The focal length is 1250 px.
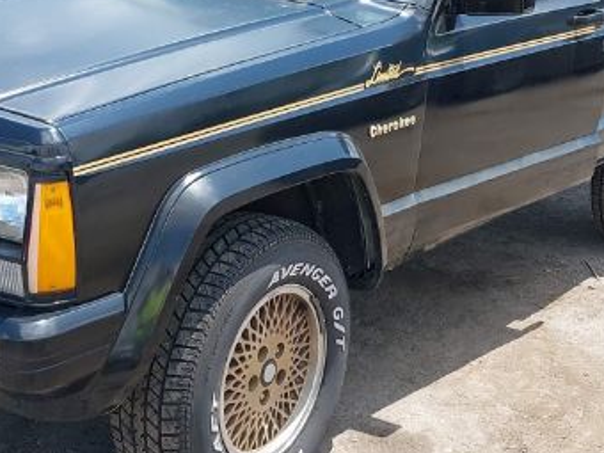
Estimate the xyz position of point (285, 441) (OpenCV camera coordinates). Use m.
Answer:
(-0.05, 0.67, 3.93)

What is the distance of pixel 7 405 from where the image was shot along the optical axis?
319 centimetres

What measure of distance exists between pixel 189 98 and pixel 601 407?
220 cm

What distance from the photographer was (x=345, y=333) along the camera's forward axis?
4.04 metres

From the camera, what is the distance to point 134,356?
3217 millimetres

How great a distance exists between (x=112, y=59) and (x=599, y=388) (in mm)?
2460

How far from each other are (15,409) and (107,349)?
29 cm

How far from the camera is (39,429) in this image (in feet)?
14.1

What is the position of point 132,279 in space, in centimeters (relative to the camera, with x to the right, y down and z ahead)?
(-44, 14, 321)

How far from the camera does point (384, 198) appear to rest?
412cm

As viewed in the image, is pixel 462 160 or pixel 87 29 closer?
pixel 87 29

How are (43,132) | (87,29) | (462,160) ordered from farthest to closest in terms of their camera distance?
(462,160) > (87,29) > (43,132)

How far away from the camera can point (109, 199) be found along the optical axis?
311cm

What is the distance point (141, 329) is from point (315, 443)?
3.32 feet

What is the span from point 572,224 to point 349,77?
3.29 metres

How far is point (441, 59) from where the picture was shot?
4.24 metres

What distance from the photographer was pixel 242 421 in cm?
379

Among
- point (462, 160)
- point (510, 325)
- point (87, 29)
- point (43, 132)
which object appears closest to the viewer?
point (43, 132)

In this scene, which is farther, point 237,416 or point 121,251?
point 237,416

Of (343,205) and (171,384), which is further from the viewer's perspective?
(343,205)

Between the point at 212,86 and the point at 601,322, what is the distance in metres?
2.72

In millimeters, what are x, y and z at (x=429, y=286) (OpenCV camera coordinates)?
(585, 279, 5815)

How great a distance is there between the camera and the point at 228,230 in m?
3.60
